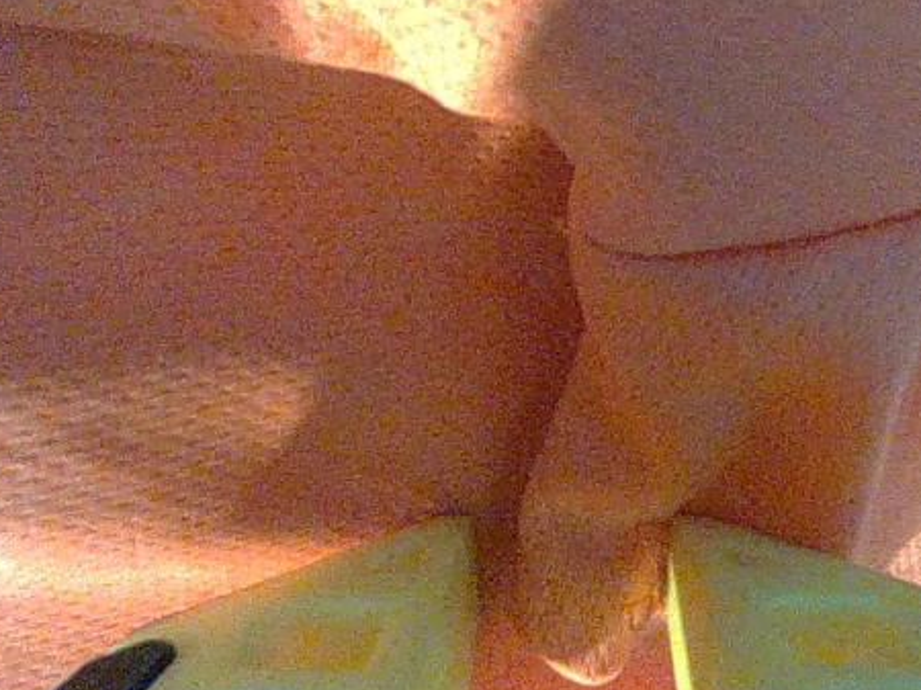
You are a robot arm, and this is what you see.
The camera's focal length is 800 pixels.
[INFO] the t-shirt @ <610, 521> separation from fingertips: 1.0cm
